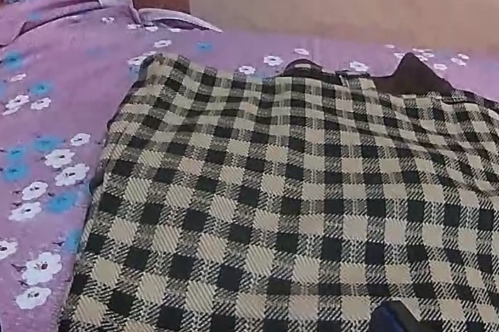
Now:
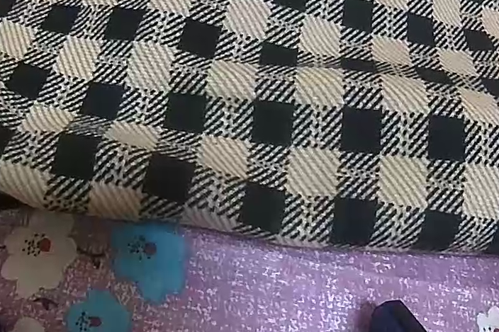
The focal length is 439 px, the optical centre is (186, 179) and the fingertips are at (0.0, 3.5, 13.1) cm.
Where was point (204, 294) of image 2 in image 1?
out of view
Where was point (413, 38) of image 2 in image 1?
[369, 261]
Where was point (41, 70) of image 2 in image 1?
[128, 296]
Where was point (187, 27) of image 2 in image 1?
[222, 270]
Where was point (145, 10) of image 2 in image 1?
[195, 258]
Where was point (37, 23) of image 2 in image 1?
[121, 260]
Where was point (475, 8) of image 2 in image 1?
[417, 227]
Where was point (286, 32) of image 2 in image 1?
[284, 269]
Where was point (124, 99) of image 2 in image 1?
[184, 317]
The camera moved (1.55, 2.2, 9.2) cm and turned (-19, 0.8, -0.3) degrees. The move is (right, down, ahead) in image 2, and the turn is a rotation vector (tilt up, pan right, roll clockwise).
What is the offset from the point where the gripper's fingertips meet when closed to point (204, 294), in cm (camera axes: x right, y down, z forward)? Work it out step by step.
Match in image 1: out of view, so can't triangulate
Estimated depth ≈ 11.6 cm
Right of the camera = (x − centre x) × depth / focal length = (204 − 186) × 11.6 / 439 = 0.5 cm
Down from the camera = (y − centre y) × depth / focal length = (294 − 179) × 11.6 / 439 = 3.0 cm
Offset = (right, down, depth) − fingertips = (0.5, 3.0, 11.6) − (0.0, 3.5, 13.1) = (0.5, -0.5, -1.5) cm
Between the fingers? yes
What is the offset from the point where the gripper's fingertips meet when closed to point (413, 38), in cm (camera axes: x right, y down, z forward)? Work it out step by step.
Match in image 1: (369, 261)
Lens distortion: too large to triangulate
Estimated depth ≈ 14.3 cm
Right of the camera ≈ 8.6 cm
Down from the camera ≈ -5.3 cm
Offset = (right, down, depth) − fingertips = (8.6, -5.3, 14.3) − (0.0, 3.5, 13.1) = (8.6, -8.8, 1.2) cm
Between the fingers? no
